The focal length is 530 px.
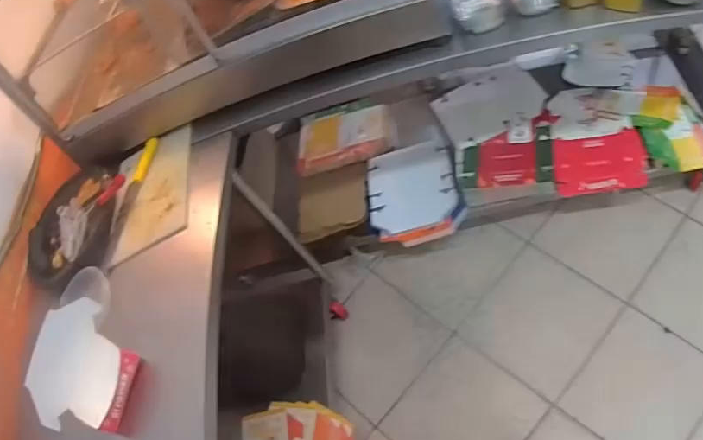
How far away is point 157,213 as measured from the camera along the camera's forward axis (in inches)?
48.85

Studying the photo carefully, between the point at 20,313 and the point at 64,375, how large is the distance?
403 mm

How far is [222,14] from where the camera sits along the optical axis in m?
1.246

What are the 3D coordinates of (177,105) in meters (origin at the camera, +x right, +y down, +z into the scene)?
(-0.466, -0.301, 1.330)

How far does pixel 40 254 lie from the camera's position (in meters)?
1.307

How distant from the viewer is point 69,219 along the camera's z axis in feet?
4.244

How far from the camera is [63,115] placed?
137.6 centimetres

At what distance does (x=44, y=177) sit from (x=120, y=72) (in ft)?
1.229

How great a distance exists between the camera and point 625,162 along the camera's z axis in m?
1.577

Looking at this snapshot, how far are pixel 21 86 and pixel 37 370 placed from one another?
0.807 m

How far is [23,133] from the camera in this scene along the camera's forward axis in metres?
1.459

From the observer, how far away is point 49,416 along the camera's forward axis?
37.41 inches

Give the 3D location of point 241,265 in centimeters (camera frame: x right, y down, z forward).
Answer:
(-43.3, 16.7, 205.0)

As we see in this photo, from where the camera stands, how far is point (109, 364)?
3.168 ft

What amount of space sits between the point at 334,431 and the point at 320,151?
101.4 centimetres

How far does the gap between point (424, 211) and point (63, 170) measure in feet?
3.818

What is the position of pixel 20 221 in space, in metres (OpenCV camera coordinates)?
(-1.014, -0.028, 1.379)
